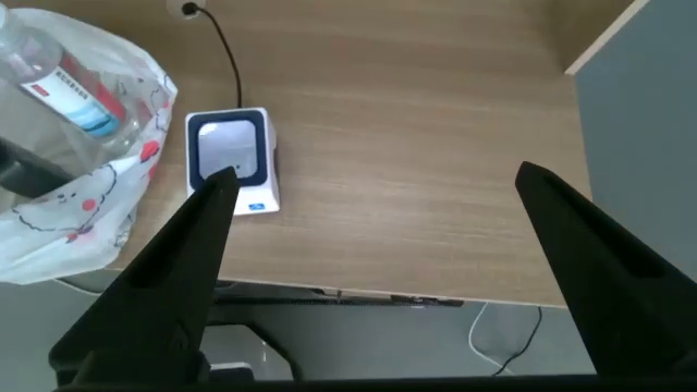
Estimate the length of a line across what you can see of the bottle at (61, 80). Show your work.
True size ≈ 5.3 cm
Edge pixels: (45, 104), (76, 59)
Size in the image = sqrt((76 - 45)^2 + (104 - 59)^2) = 55 px
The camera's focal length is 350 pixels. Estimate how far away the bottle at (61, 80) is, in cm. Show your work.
Depth = focal length * true size / size in the image = 350 * 5.3 / 55 = 33.7 cm
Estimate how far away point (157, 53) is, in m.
0.506
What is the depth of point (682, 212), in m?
1.316
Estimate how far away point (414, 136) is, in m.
0.485
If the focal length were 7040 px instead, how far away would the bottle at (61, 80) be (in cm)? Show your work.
Depth = focal length * true size / size in the image = 7040 * 5.3 / 55 = 678.4 cm
